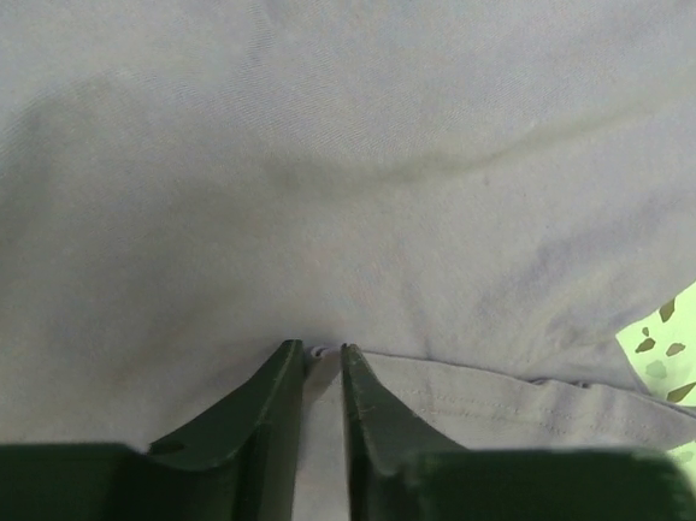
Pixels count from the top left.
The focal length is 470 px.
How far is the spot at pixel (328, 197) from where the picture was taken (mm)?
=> 148 mm
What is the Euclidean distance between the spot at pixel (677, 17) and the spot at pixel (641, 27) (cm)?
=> 1.6 cm
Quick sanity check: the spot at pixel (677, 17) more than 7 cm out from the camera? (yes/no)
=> Yes
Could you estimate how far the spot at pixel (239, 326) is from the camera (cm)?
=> 15.0 cm
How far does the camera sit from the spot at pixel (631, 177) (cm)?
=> 17.8 cm
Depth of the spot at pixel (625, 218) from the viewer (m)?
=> 0.181 m
